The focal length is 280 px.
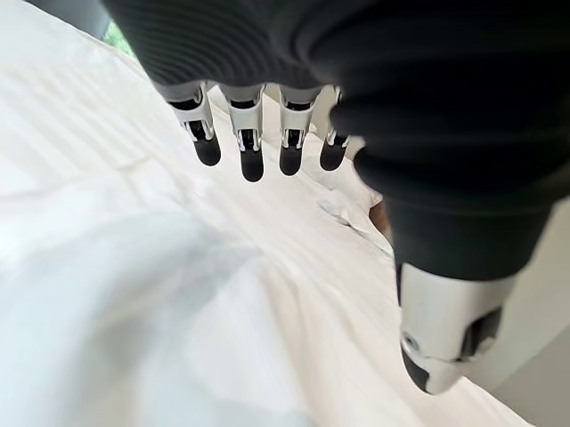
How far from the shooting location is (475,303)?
6.4 cm

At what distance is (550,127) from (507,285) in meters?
0.034

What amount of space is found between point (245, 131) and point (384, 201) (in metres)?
0.126

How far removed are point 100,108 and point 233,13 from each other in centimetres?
41.5

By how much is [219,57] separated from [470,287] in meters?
0.081

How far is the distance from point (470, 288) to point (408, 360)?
0.120 feet

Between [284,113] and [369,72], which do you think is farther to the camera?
[284,113]

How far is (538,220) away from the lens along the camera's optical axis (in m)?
0.052

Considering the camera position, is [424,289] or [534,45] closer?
[534,45]

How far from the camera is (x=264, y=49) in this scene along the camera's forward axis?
66mm

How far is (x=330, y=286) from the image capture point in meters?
0.322

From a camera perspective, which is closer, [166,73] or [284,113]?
[166,73]

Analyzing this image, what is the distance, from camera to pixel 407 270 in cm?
7.0

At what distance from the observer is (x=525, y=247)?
5.6cm

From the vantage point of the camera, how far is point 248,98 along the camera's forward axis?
0.471 feet

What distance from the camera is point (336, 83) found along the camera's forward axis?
2.29 inches

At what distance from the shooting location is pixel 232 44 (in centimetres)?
6.6

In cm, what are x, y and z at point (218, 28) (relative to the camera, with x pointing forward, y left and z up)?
(6.2, 1.6, 4.5)

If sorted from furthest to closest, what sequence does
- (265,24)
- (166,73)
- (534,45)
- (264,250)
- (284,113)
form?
(264,250)
(284,113)
(166,73)
(265,24)
(534,45)

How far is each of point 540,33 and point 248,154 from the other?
158 millimetres

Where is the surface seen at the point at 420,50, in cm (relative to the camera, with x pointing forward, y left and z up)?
(4.3, -2.0, 2.8)

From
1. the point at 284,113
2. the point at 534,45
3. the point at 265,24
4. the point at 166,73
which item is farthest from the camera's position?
the point at 284,113

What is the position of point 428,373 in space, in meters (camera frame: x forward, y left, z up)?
(0.081, -0.040, -0.042)
